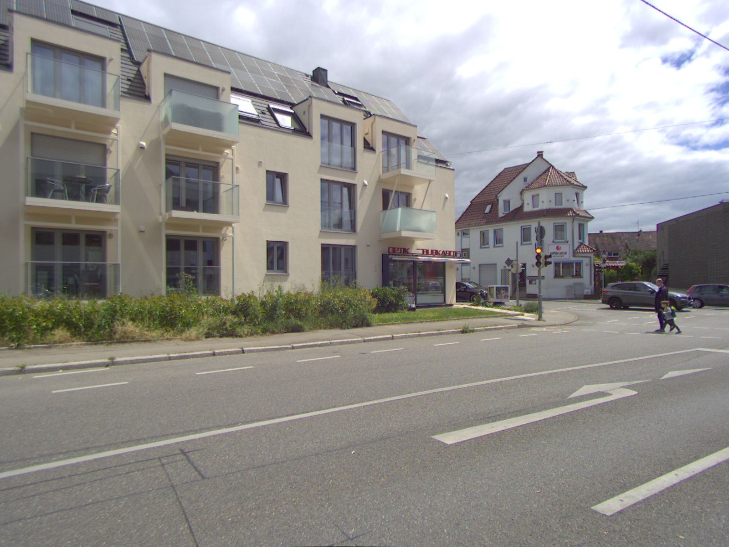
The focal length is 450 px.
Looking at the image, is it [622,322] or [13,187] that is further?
[622,322]

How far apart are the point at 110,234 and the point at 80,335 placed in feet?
17.4

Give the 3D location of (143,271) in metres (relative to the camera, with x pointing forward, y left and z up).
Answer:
(15.03, 7.56, 0.05)

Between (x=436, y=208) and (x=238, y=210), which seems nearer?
(x=238, y=210)

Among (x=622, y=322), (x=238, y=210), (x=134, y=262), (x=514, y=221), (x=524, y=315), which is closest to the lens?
(x=134, y=262)

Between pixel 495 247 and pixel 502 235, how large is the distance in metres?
1.38

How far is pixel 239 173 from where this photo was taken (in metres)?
17.3

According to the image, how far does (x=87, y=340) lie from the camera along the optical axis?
10.1m

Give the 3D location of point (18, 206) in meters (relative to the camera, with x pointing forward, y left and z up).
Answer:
(12.22, 9.74, 1.80)

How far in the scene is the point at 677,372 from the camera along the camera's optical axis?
7.75 m

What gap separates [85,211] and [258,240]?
243 inches

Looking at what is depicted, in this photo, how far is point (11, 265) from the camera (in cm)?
1273

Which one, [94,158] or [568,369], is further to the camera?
[94,158]

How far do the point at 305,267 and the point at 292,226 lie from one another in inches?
69.4

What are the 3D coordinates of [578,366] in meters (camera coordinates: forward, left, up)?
(8.32, -3.88, -1.62)

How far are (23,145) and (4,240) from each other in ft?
9.12

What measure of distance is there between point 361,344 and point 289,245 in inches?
330

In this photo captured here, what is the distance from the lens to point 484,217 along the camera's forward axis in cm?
4772

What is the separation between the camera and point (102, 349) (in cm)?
934

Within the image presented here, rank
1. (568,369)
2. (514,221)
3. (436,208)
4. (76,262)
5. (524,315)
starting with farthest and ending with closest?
1. (514,221)
2. (436,208)
3. (524,315)
4. (76,262)
5. (568,369)

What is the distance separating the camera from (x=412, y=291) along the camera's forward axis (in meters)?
23.3

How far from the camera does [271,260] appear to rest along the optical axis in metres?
18.3

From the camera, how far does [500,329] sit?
1521 cm
